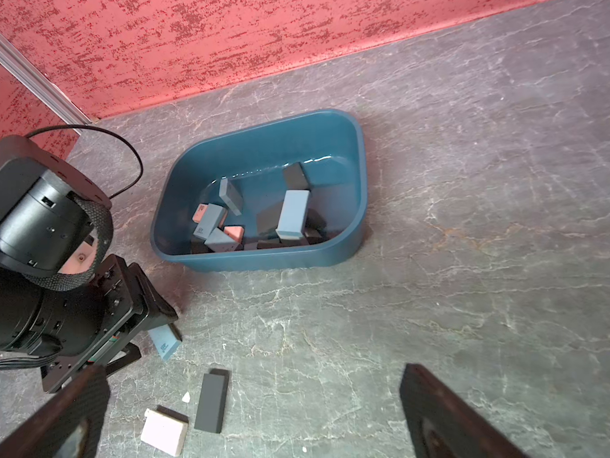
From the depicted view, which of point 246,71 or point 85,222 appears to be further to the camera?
point 246,71

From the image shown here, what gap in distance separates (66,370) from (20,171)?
163 millimetres

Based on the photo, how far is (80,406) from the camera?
0.075m

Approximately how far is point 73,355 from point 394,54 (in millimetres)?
508

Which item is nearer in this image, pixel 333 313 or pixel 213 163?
pixel 333 313

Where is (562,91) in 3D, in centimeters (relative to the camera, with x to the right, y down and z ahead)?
(25.5, -13.1, 34.7)

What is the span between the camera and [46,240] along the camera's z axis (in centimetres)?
15.9

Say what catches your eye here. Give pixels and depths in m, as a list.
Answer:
- storage box [261, 260]: 0.293 m
- black eraser [212, 401]: 0.280 m
- pale eraser [164, 431]: 0.277 m

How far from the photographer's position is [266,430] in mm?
268

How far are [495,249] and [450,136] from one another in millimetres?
130

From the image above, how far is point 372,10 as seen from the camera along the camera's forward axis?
0.449 meters

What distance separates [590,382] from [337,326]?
0.548 ft

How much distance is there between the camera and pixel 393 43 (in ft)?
1.504

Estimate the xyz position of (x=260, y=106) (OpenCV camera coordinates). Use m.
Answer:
(-0.077, -0.191, 0.486)

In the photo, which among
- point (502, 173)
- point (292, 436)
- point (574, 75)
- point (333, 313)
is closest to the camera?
point (292, 436)

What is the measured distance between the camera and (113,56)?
53.8 centimetres

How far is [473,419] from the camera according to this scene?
3.10 inches

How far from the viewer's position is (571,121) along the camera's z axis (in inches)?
12.95
